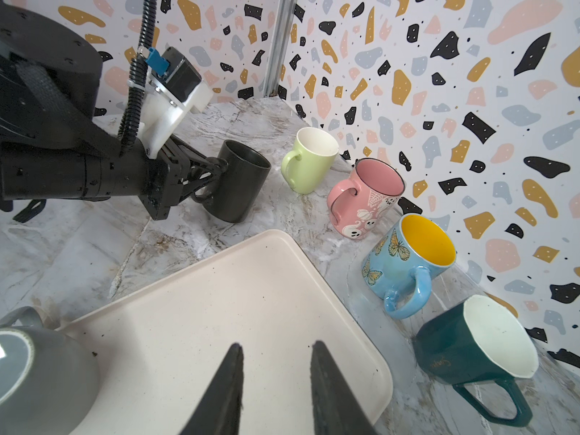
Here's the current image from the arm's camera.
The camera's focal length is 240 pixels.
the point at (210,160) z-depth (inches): 12.9
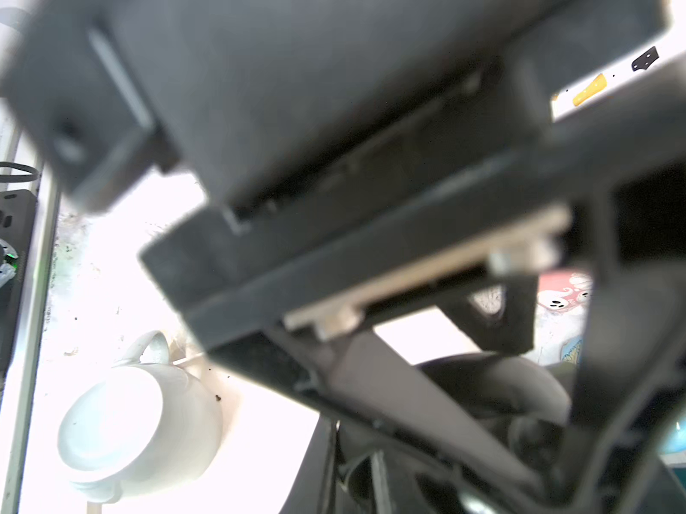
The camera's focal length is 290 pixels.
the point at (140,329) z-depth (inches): 11.5
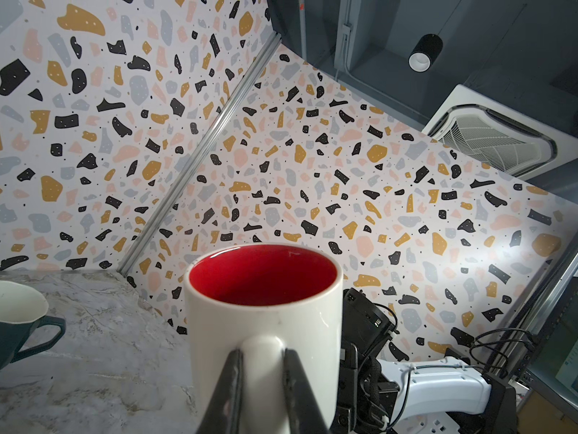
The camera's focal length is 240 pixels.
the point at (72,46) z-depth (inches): 16.3
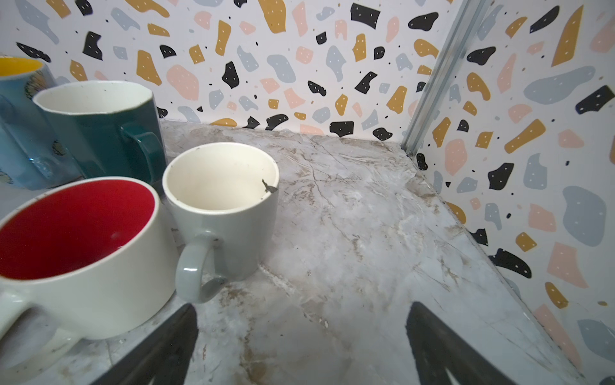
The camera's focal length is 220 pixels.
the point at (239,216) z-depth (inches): 5.5
